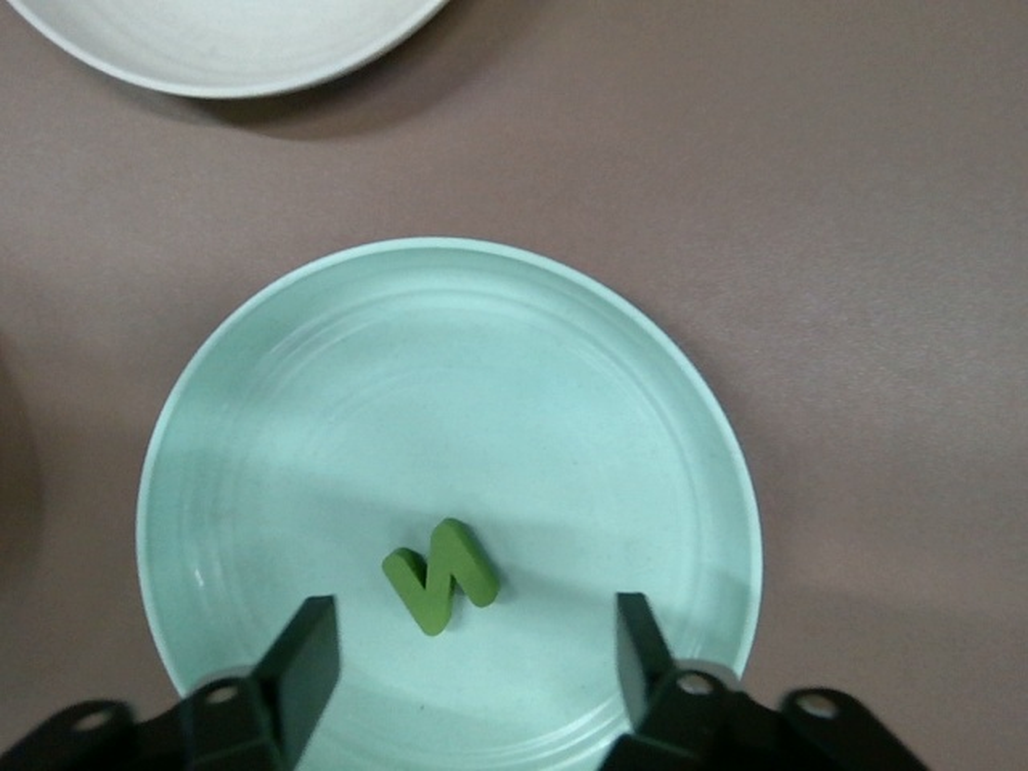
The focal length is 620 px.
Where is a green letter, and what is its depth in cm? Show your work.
Location: (437, 575)
Endpoints: (404, 602), (484, 551)
Size in pixels = √((484 − 404)² + (602 − 551)²) = 95 px
Physical size ≈ 3.2 cm
Distance from the camera = focal length × physical size / size in pixels = 620 × 3.2 / 95 = 20.9 cm
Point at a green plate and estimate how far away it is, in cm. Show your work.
Location: (243, 403)
Endpoints: (138, 504), (755, 504)
Size in pixels = 755 − 138 = 617 px
Physical size ≈ 19.2 cm
Distance from the camera = focal length × physical size / size in pixels = 620 × 19.2 / 617 = 19.3 cm
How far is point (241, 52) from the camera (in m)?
0.204
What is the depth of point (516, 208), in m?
0.207
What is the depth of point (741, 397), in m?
0.204
